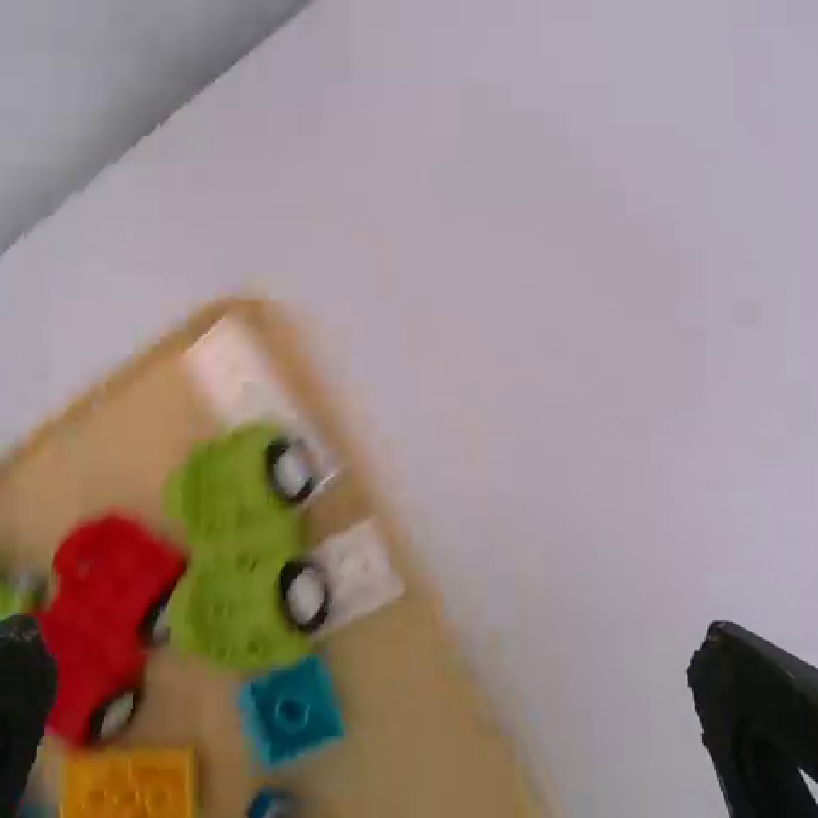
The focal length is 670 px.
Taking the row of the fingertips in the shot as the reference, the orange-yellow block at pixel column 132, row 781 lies below it.
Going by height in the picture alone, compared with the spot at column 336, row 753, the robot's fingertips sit higher.
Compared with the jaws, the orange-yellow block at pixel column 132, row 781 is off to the left.
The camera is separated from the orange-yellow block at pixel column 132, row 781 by 26.7 centimeters.
